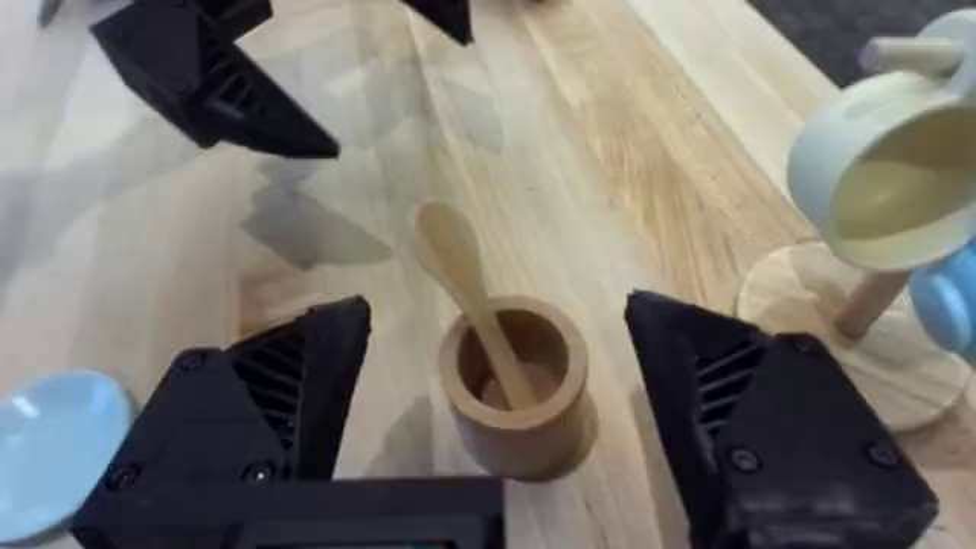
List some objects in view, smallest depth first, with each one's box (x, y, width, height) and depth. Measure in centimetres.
1. cream mug: [787, 9, 189, 262], 18.7 cm
2. wooden cup: [439, 296, 153, 184], 21.5 cm
3. wooden mug stand: [737, 242, 236, 190], 25.1 cm
4. light blue plate: [0, 371, 133, 172], 27.0 cm

